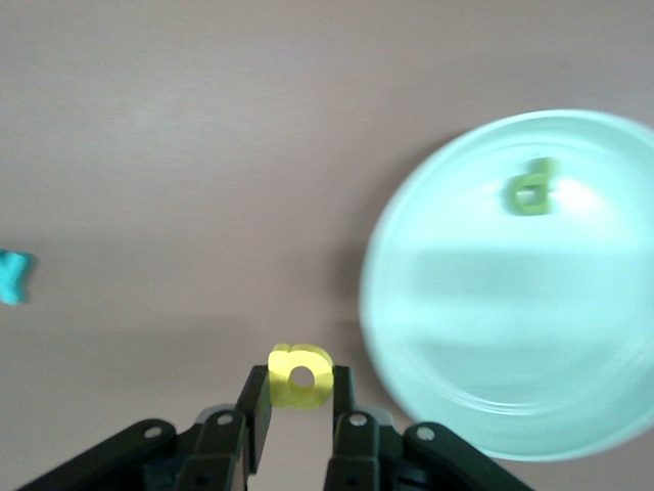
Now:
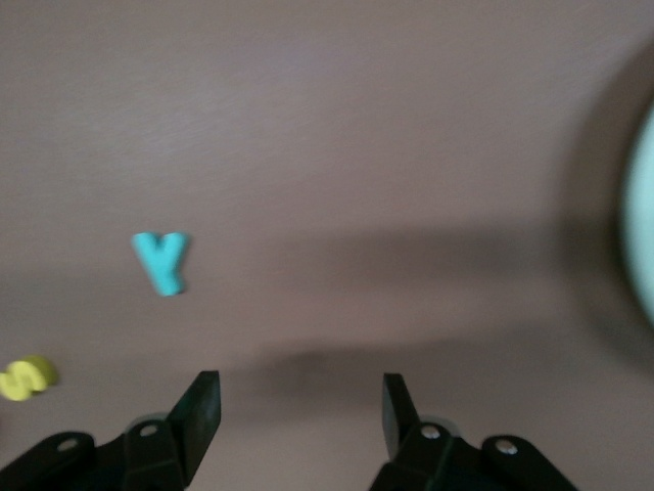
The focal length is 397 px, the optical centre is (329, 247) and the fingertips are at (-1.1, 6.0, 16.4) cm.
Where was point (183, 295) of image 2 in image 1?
[25, 304]
